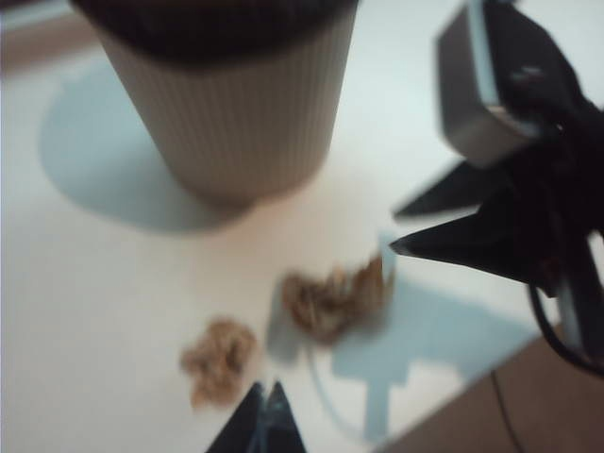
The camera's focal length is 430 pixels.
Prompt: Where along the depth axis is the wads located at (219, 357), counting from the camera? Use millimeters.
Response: 335 millimeters

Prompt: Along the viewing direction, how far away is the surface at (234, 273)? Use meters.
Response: 0.411 meters

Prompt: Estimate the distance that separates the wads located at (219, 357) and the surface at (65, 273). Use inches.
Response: 7.3 inches

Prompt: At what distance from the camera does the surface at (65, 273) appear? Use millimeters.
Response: 406 millimeters

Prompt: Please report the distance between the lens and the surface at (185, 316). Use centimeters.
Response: 38.7 centimeters

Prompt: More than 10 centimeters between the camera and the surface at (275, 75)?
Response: Yes

